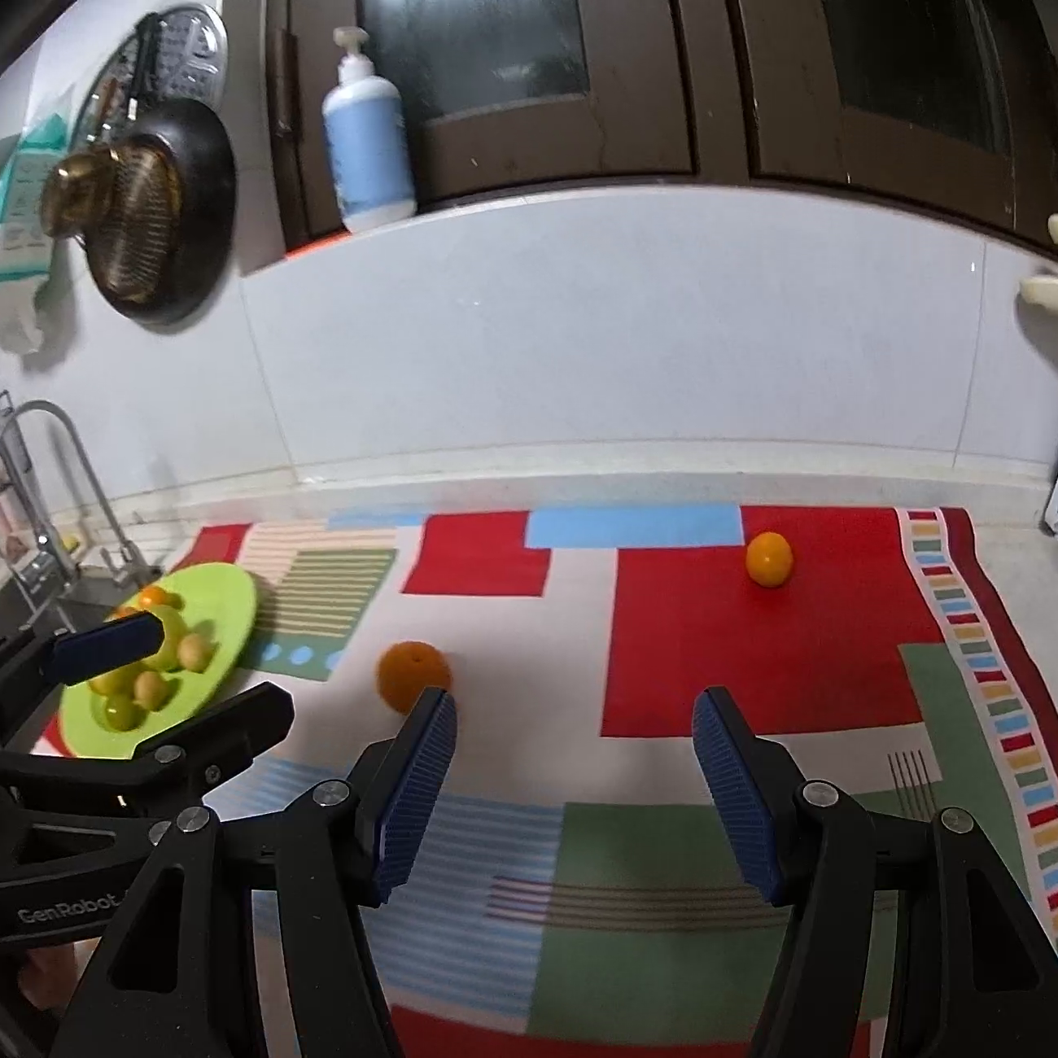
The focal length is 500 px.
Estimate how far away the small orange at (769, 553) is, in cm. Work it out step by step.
True size ≈ 3.6 cm
Opposite edges: (769, 531), (769, 588)
Apparent size = 588 − 531 = 57 px
Distance from the camera = focal length × true size ÷ apparent size = 500 × 3.6 ÷ 57 = 31.6 cm
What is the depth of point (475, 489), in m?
0.387
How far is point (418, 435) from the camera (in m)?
0.383
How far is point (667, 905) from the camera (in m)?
0.164
